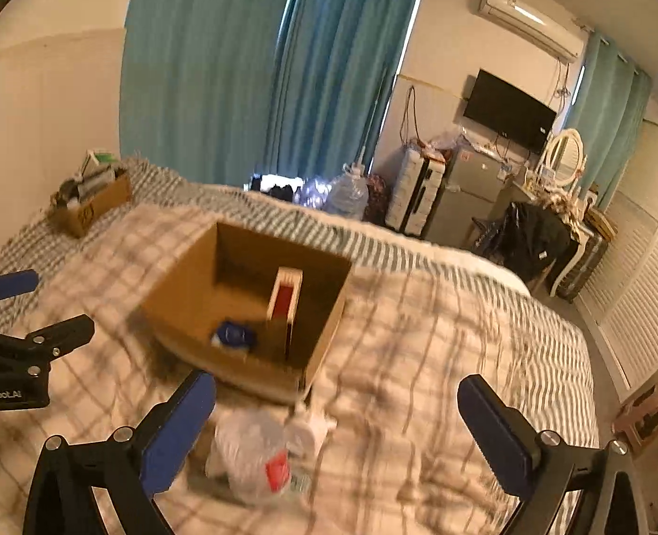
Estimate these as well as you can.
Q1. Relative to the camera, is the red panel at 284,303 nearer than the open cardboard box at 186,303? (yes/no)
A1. yes

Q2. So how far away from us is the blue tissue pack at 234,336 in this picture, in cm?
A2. roughly 37.9 centimetres

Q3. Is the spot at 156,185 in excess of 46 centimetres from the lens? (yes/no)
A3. yes

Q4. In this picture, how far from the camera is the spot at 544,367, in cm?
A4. roughly 42.6 centimetres

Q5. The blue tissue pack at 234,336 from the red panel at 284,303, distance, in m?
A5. roughly 0.108 metres

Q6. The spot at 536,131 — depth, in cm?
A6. roughly 171.0 centimetres

